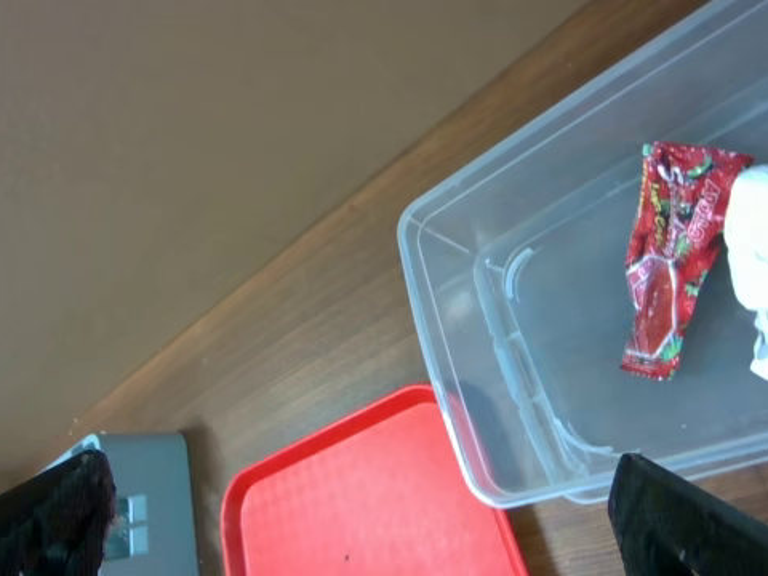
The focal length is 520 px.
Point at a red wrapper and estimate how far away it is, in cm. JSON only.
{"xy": [692, 173], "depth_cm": 29.6}
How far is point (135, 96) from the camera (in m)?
0.369
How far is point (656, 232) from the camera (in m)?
0.300
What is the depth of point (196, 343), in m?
0.648
